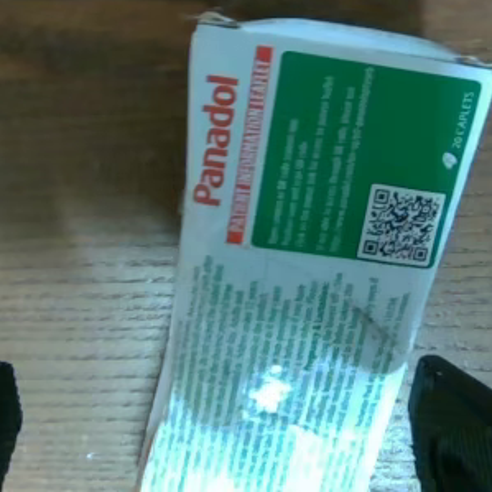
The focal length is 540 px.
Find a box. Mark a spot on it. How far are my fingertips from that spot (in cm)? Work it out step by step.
Where the fingertips would meet: at (199, 387), depth ≈ 9.5 cm
Box: at (338, 107), depth ≈ 8.9 cm
Forward = object depth - fingertip depth = 8.9 - 9.5 = -0.6 cm
Right of the fingertips ≈ 2.3 cm
Down from the fingertips ≈ -4.9 cm
Total distance = sqrt(forward^2 + right^2 + down^2) = sqrt((-0.6)^2 + 2.3^2 + (-4.9)^2) = 5.4 cm
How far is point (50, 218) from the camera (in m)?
0.132
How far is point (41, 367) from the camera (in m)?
0.142
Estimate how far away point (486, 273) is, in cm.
13.0
